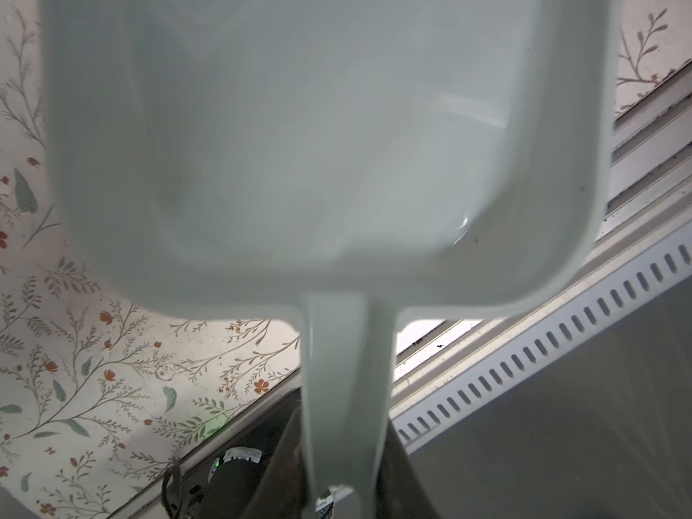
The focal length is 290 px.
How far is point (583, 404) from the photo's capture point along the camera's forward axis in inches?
10.58

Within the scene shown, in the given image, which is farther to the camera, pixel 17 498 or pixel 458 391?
pixel 17 498

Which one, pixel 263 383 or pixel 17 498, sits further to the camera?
pixel 17 498

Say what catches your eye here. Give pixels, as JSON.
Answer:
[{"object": "dustpan", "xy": [308, 156]}]

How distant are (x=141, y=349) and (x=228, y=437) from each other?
0.11 metres

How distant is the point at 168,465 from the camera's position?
0.30 m

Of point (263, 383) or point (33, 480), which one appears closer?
point (263, 383)

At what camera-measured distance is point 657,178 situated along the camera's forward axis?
0.22 m

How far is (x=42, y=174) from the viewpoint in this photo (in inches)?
8.85

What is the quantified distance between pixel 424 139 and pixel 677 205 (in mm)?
266

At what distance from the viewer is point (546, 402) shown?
0.882 ft

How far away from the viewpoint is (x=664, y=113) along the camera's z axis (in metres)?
0.21

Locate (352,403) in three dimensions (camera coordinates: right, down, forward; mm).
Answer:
(1, 32, 70)

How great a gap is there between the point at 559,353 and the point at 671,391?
10.6 cm

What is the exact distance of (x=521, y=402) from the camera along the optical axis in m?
0.27

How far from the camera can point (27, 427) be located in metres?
0.29

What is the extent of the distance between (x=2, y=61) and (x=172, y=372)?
260 millimetres

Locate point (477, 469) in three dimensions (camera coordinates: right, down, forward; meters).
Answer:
(0.130, 0.195, 0.292)
